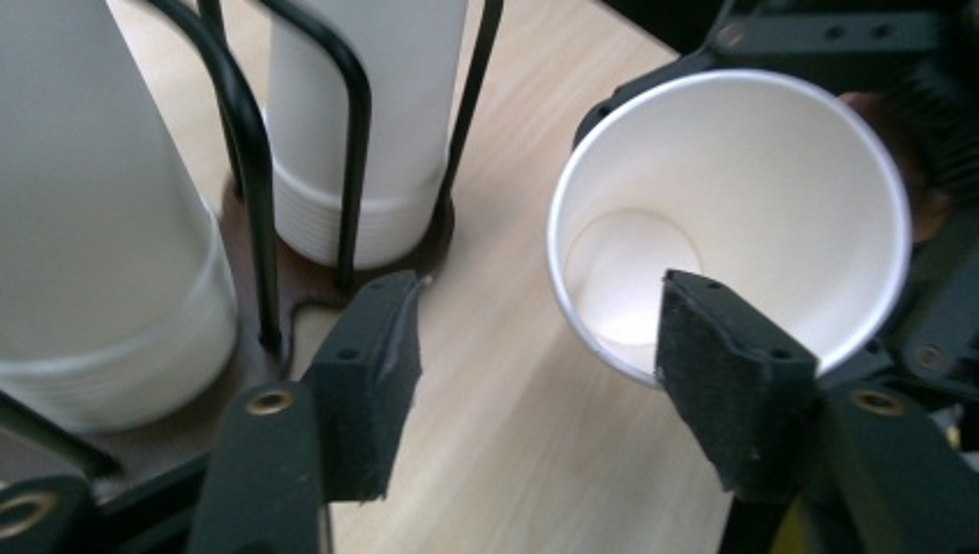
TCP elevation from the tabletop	11.5 cm
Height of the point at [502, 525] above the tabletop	0.0 cm
